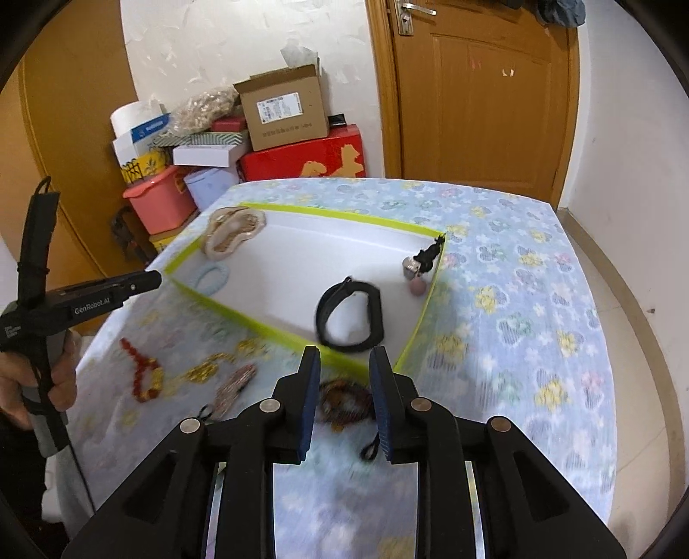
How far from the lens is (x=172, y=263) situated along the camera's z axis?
10.66 inches

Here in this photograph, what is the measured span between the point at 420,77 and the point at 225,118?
0.650 metres

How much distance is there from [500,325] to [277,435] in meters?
0.199

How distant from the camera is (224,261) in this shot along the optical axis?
11.96 inches

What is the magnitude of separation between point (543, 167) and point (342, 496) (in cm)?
133.4

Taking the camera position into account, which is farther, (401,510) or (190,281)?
(190,281)

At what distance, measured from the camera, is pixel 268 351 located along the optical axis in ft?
0.689

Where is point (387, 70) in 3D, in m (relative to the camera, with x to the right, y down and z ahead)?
(0.149, -0.733, 0.656)

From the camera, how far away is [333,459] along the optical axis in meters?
0.145

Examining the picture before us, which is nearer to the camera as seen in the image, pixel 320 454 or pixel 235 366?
pixel 320 454

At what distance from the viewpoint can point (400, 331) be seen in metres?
0.205

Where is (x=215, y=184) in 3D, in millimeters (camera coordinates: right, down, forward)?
(-395, -322, 711)

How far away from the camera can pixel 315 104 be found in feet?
2.125

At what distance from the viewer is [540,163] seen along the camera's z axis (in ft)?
2.733

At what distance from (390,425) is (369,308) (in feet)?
0.453

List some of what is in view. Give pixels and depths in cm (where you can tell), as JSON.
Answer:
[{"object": "small black-corded charm", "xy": [420, 267], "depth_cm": 22.6}, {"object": "black wristband", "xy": [349, 316], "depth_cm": 22.3}, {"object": "green-rimmed tray", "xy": [241, 316], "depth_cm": 20.2}, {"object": "gold chain", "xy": [206, 367]}, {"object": "dark brown beaded bracelet", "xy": [344, 402]}, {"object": "pink-brown hair clip", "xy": [234, 385], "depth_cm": 18.9}]

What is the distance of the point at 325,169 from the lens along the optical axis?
0.797 m

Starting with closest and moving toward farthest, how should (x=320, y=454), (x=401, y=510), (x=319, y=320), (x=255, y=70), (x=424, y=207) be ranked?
1. (x=401, y=510)
2. (x=320, y=454)
3. (x=319, y=320)
4. (x=424, y=207)
5. (x=255, y=70)
